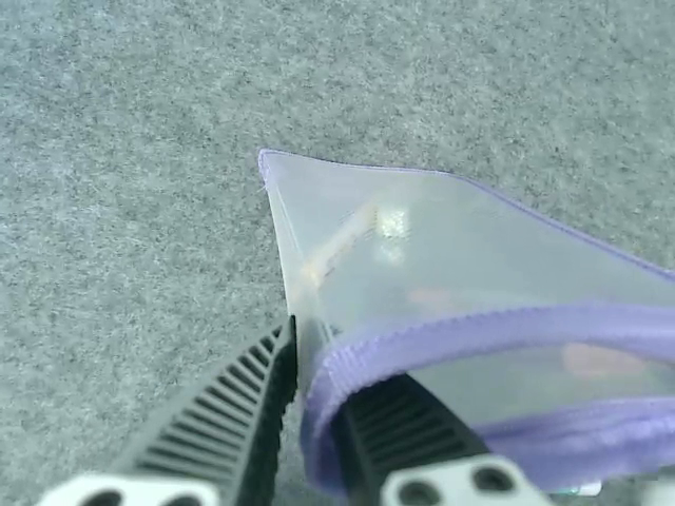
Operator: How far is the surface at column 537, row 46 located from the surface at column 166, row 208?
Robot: Approx. 27.5 centimetres.
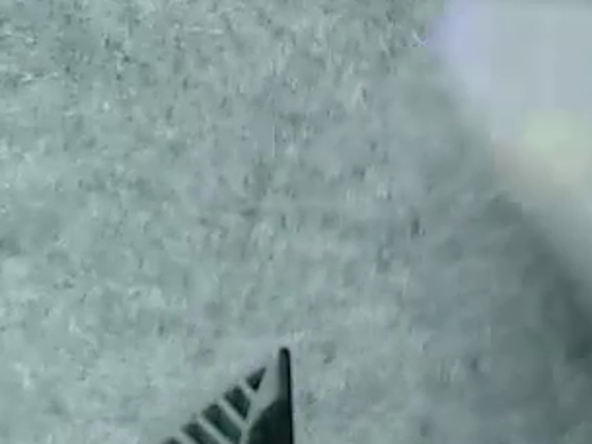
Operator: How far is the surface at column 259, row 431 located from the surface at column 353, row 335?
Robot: Approx. 14.4 centimetres.
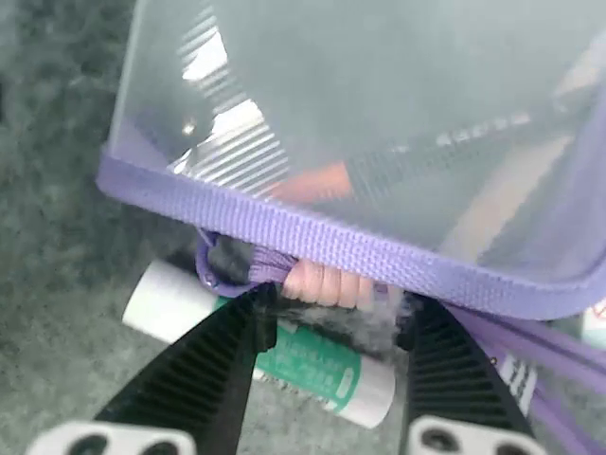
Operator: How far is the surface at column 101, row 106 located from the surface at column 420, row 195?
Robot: Approx. 9.8 centimetres.
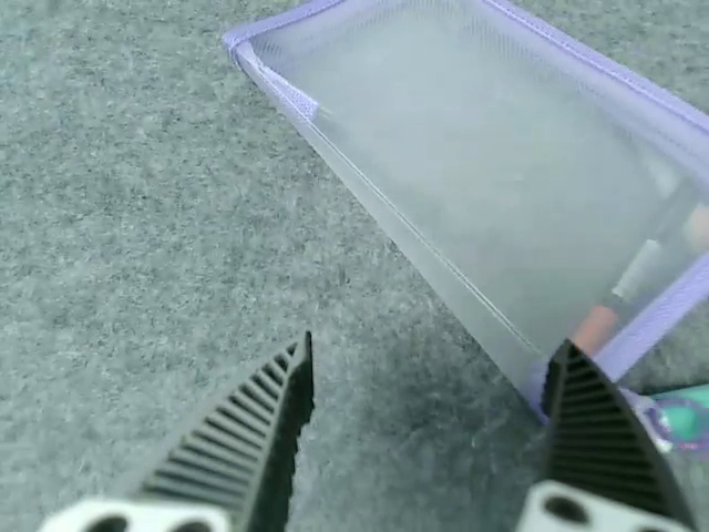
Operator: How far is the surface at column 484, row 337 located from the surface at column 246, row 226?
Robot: Approx. 11.2 centimetres.
